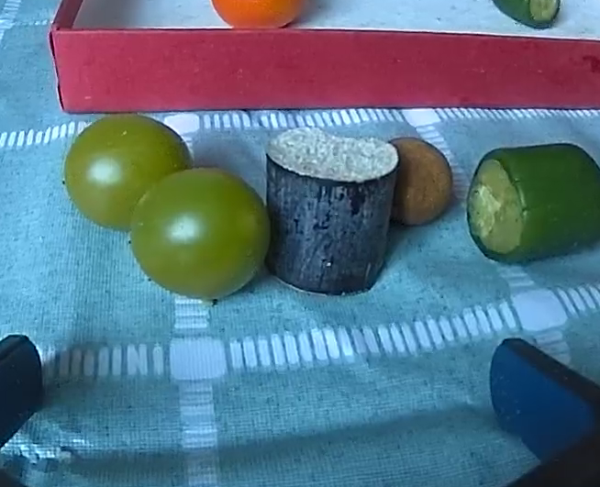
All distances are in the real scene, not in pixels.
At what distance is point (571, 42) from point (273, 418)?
0.599 feet

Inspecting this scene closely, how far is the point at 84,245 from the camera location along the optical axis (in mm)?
192

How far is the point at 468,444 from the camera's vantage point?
0.147m

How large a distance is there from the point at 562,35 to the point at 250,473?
286 mm

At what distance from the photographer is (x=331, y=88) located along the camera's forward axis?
0.813ft

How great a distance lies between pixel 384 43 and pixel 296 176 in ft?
0.296

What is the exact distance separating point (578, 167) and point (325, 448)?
10.7 cm

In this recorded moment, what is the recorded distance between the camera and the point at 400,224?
20.5 cm

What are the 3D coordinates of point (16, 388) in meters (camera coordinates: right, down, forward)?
(-0.055, 0.029, 0.125)

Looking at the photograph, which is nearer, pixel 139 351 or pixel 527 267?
pixel 139 351

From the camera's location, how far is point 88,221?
20.0 cm

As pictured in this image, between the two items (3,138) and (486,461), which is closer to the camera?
(486,461)

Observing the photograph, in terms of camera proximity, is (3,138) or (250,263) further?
(3,138)

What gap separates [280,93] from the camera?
24.6 centimetres

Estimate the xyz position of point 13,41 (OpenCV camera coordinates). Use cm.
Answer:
(-13.5, -9.4, 29.3)

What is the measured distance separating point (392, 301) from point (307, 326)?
0.025 metres

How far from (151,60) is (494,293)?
0.456 ft

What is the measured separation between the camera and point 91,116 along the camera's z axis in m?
0.244

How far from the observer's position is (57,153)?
227 millimetres

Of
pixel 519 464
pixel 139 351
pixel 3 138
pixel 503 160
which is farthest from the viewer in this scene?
pixel 3 138

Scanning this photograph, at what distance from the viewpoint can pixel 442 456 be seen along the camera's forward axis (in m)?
0.144

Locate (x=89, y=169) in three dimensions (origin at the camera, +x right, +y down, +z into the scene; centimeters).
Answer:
(-5.7, -2.0, 17.9)

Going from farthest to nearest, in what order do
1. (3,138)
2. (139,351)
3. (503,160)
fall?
1. (3,138)
2. (503,160)
3. (139,351)
